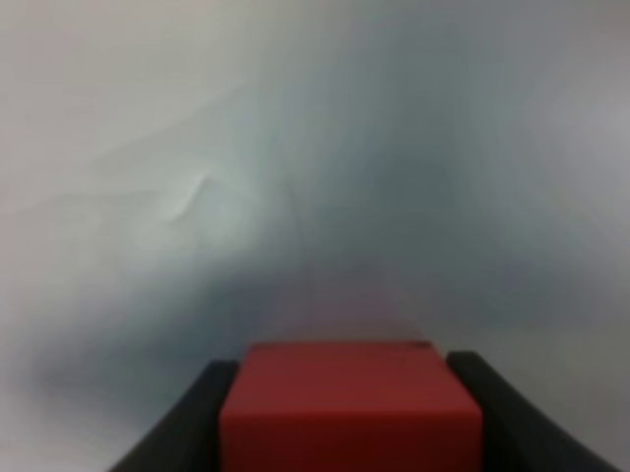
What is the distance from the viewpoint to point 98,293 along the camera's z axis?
12.9 cm

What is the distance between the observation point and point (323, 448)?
9.8cm

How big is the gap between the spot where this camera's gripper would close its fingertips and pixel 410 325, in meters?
0.022

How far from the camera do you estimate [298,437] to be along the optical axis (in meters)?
0.098

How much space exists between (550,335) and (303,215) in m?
0.057

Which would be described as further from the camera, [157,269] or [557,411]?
[157,269]

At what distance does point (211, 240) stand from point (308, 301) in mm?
24

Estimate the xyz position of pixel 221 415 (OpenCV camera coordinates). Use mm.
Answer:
(-16, 29, 99)

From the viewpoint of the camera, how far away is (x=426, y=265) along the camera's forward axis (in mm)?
126

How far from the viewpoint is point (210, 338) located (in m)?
0.130

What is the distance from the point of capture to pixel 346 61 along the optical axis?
0.395 ft

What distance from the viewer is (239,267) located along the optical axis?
127 mm

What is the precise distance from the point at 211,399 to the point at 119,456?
17 millimetres

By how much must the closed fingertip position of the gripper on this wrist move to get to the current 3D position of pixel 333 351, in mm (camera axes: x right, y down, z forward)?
(1, -6, 5)

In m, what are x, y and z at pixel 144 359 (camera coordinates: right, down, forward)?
(-0.037, 0.027, 0.130)

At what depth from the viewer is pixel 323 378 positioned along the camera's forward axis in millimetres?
111

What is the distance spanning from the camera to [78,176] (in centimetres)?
12.5

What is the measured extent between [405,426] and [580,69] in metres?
0.076

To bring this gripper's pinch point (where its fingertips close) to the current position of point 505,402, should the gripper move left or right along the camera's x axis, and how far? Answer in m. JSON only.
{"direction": "right", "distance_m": 0.029}

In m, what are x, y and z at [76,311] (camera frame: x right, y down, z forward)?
(-0.052, 0.016, 0.130)

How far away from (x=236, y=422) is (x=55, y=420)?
58mm

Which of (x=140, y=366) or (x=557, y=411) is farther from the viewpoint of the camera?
(x=140, y=366)

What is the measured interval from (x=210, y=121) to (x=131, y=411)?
5.8 centimetres
